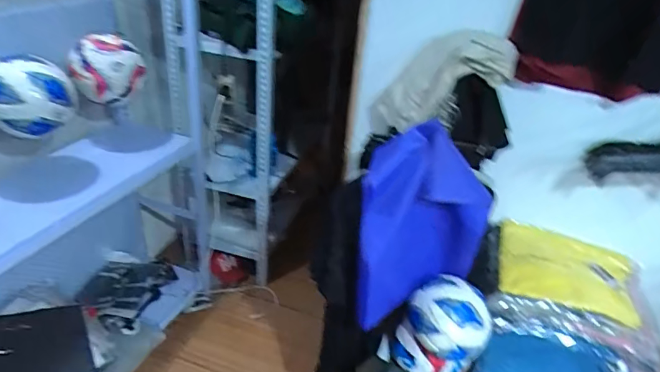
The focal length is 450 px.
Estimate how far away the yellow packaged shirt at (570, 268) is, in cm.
123.8
